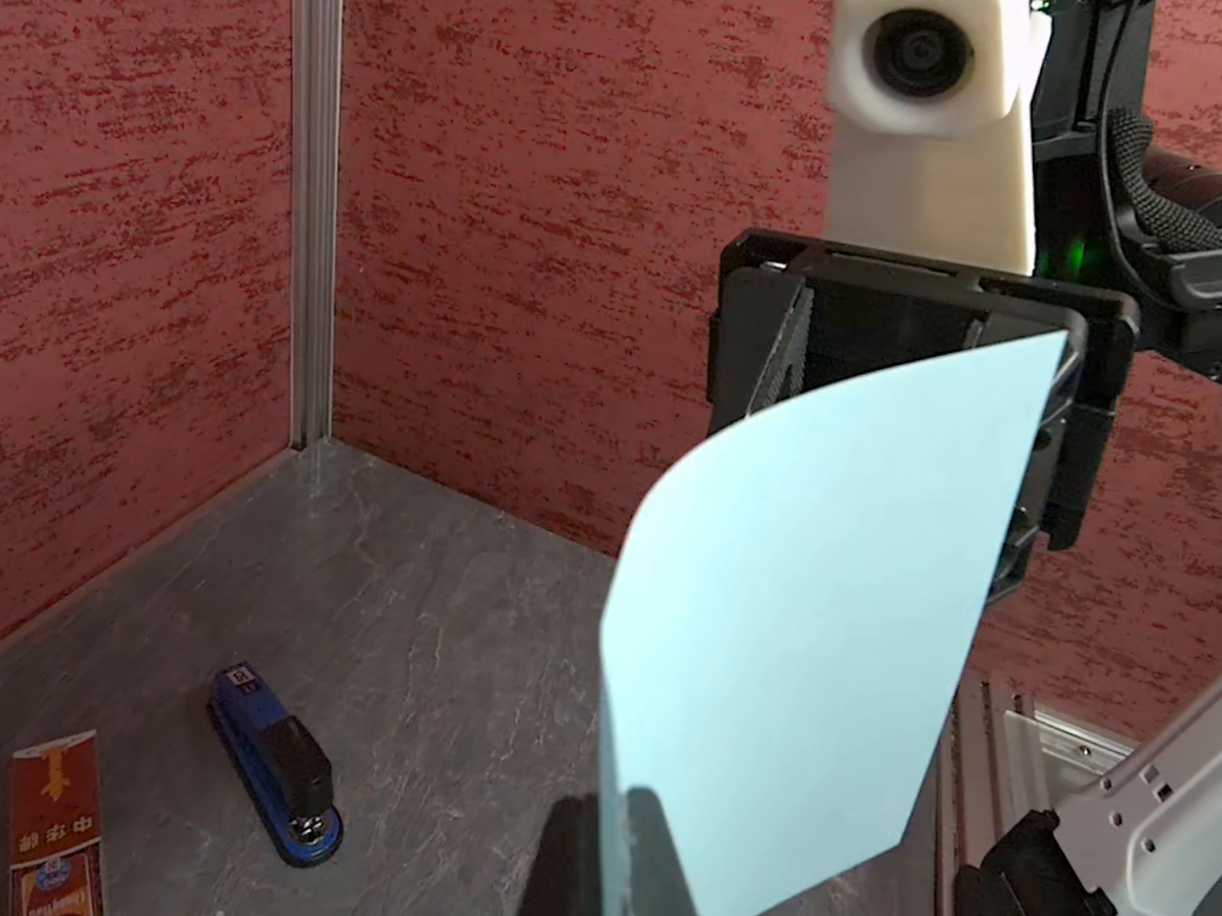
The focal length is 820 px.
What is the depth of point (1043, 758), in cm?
73.1
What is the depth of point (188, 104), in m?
0.698
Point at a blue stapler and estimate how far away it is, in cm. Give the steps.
Location: (277, 756)
Endpoints: (232, 666), (328, 856)
Apparent size = sqrt((328 - 232)**2 + (856 - 666)**2) = 213 px
Real size ~ 14.8 cm
Distance from the camera = focal length * real size / apparent size = 820 * 14.8 / 213 = 57.0 cm
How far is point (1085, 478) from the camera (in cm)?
20.8
